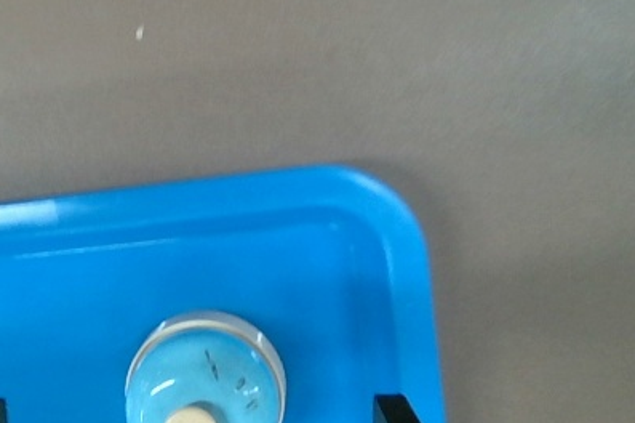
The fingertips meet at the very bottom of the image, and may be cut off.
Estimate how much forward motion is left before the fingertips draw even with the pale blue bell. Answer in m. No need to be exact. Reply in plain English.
0.05 meters in the pointing direction.

